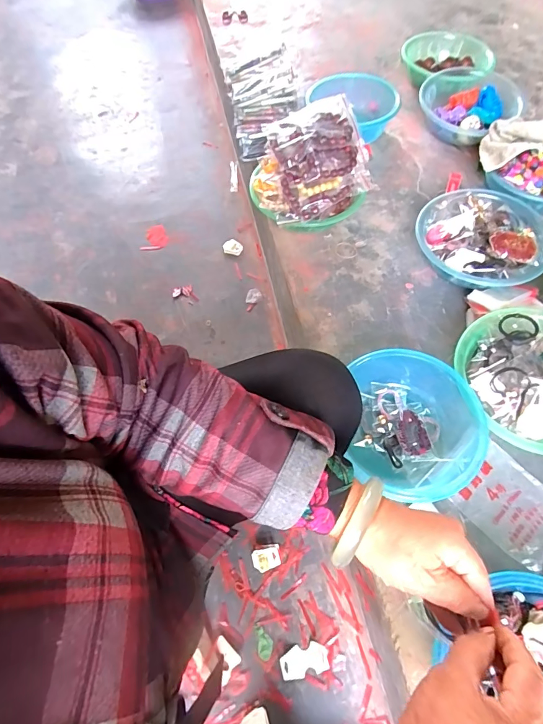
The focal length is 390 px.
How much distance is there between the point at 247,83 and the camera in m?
0.944

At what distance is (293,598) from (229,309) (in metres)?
0.632

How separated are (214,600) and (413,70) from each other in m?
1.334

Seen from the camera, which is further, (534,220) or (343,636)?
(534,220)

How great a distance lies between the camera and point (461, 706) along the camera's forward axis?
22.0cm

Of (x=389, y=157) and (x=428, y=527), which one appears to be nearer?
(x=428, y=527)

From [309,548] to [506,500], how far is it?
1.116 ft

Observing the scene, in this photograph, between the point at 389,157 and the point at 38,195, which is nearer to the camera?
the point at 389,157

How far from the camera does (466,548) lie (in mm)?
281

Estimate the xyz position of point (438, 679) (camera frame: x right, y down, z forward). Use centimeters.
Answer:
(10.2, 19.3, 23.7)

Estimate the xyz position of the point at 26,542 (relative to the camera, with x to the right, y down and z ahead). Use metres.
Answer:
(-0.111, 0.082, 0.177)

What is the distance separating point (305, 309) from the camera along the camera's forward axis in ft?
2.431

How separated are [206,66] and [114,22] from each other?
0.688 metres

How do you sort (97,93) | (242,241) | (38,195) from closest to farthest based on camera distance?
(242,241) < (38,195) < (97,93)

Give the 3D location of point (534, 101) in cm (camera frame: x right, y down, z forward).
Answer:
(69.6, -68.9, 102.9)

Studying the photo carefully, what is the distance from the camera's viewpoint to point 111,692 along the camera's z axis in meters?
0.194

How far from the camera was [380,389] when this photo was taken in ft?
2.117

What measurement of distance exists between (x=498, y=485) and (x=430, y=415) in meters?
0.139

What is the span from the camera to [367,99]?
0.983m

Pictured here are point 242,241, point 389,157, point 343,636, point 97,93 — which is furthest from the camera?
point 97,93

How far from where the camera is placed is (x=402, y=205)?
0.861 meters

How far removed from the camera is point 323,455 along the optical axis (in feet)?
1.009

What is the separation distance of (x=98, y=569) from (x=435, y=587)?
8.63 inches
